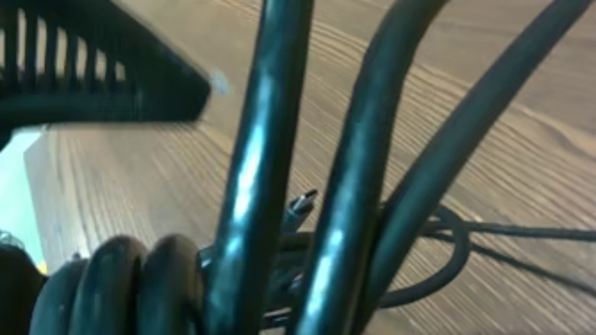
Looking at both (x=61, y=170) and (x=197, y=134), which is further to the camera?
(x=61, y=170)

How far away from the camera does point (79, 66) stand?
130mm

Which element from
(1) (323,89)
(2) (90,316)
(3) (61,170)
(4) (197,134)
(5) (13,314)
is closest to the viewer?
(2) (90,316)

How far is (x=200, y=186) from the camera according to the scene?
58.0 cm

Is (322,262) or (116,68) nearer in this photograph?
(322,262)

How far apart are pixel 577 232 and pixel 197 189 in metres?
0.341

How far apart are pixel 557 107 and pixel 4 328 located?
16.04 inches

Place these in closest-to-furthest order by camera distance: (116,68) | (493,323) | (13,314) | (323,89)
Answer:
(116,68), (493,323), (13,314), (323,89)

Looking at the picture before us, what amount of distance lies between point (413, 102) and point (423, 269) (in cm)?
15.9

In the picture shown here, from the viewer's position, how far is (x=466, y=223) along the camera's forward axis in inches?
15.61

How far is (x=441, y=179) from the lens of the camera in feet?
0.322

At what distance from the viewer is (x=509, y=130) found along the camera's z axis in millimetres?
428

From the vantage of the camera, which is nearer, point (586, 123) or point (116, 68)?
point (116, 68)

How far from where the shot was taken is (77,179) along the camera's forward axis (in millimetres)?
738

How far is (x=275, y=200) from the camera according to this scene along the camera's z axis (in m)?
0.079

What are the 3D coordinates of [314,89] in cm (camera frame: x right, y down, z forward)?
(1.4, -7.6, 57.9)

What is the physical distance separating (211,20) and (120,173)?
26.9 centimetres

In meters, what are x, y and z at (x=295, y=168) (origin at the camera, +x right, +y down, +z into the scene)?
(-0.004, 0.001, 0.520)

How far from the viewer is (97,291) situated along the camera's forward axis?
7.8cm

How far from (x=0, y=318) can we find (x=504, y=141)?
370 mm

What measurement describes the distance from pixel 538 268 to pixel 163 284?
0.321m

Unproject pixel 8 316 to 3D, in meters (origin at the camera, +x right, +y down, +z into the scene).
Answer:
(-0.204, 0.105, 0.378)

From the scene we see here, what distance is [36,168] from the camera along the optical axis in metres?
0.835
